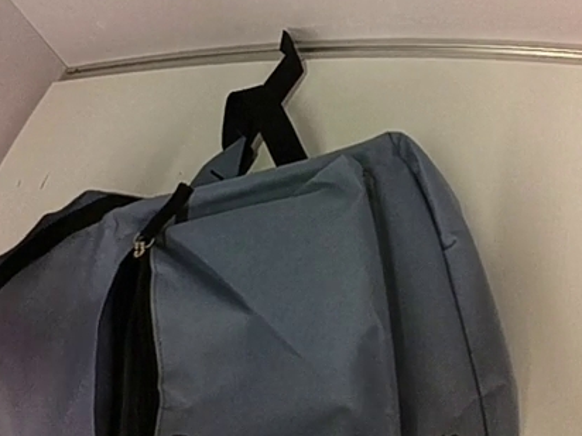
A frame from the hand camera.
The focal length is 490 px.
please estimate depth for the point at column 529, row 164
Measure in meters. Round it. Answer in JSON.
=> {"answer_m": 0.36}
Please report the distance between the lens and the point at column 376, row 326. Measure in meters. Round it. Answer in JSON.
=> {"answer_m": 0.23}
How far does the point at column 551, row 11 lie from the point of view of this shot? Measure in meters. Round it. Answer in JSON.
=> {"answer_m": 0.39}
What's the depth to the point at column 366, row 280? Measure in meters. Round it. Answer in JSON.
=> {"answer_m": 0.24}
Of the point at column 239, row 419 and the point at column 211, row 227, which one is farther from the camera? Answer in JSON.
=> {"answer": "point at column 211, row 227"}
Tell me the distance from the viewpoint to the point at column 247, row 178. Measure in meters. Round it. Answer in JSON.
=> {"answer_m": 0.30}
